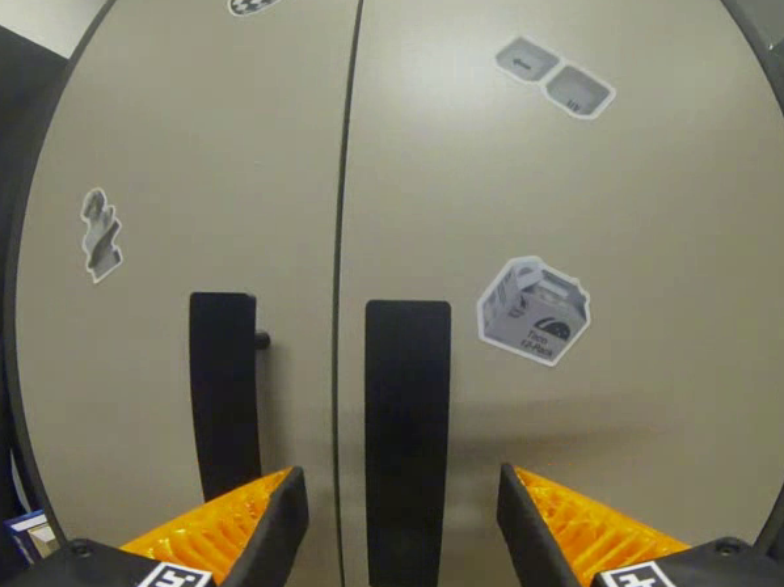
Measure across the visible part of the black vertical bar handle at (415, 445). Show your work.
Physical size ≈ 3.1 cm
Opposite edges: (364, 444), (446, 446)
Apparent size = √((446 - 364)² + (446 - 444)²) = 82 px
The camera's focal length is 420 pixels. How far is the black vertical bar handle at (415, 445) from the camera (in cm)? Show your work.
Distance from the camera = focal length · physical size / apparent size = 420 · 3.1 / 82 = 15.9 cm
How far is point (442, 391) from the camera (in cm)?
14.7
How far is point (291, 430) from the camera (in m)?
0.186
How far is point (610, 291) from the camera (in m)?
0.168
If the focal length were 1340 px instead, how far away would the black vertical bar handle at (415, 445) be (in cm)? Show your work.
Distance from the camera = focal length · physical size / apparent size = 1340 · 3.1 / 82 = 50.7 cm
